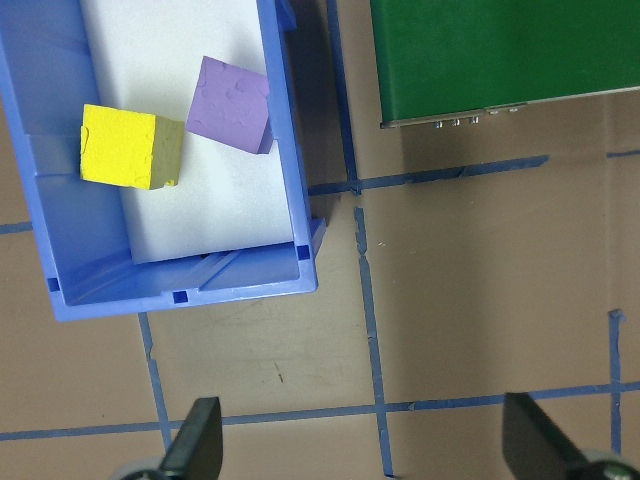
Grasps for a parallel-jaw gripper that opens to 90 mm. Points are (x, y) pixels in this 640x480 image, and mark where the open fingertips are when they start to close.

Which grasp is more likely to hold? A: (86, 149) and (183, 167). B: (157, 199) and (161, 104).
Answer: B

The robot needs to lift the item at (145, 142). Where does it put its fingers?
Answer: [[139, 98], [139, 199]]

